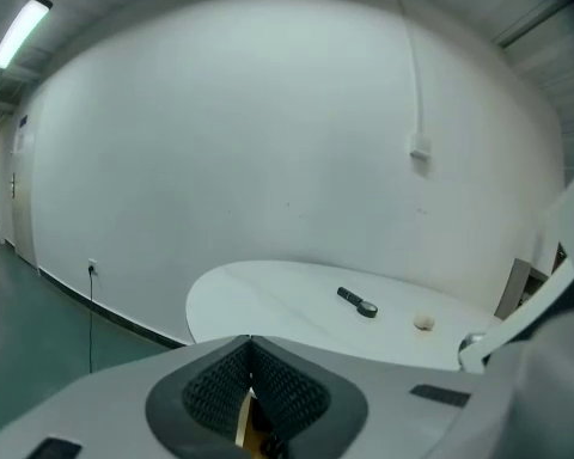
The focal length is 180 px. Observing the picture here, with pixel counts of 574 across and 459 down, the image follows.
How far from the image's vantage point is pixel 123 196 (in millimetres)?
748

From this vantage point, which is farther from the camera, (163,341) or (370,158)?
(163,341)

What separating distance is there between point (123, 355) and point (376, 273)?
58.00 inches

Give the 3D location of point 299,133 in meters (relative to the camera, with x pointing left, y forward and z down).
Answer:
(-0.062, 0.728, -0.401)

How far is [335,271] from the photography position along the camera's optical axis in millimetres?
709

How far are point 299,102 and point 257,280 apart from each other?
2.421 ft

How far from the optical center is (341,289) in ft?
1.625

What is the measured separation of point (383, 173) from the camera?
2.455 feet

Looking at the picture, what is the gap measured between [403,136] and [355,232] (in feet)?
1.592

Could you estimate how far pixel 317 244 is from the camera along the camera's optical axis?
2.527 feet

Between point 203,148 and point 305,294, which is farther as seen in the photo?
point 203,148

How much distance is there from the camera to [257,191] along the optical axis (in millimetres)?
752

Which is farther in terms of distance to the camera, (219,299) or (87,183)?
(87,183)

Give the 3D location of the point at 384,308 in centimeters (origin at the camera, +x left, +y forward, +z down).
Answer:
(-27.6, 45.9, 21.0)

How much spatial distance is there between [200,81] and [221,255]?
858 mm

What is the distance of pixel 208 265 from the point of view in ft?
2.568

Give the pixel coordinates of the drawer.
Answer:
(244, 417)

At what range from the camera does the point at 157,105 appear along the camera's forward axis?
2.281 feet
